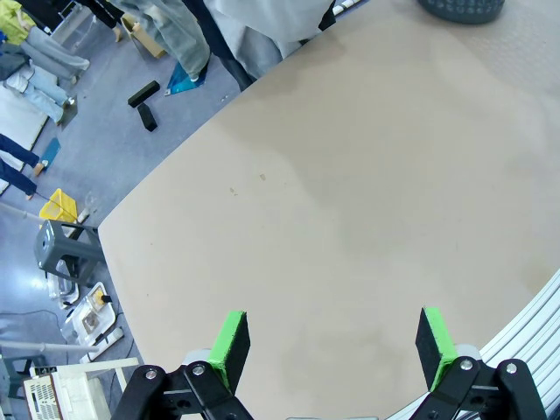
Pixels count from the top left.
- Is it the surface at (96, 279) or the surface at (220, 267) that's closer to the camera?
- the surface at (220, 267)
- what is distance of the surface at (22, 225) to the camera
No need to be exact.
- around 2.4 m
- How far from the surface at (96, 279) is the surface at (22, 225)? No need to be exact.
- around 1.6 m
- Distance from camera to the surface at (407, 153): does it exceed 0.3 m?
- yes
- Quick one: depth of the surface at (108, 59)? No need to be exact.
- around 2.6 m
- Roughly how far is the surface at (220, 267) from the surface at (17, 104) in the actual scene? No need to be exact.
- around 3.5 m
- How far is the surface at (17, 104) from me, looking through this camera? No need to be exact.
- around 2.4 m
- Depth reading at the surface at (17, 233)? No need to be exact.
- around 2.4 m
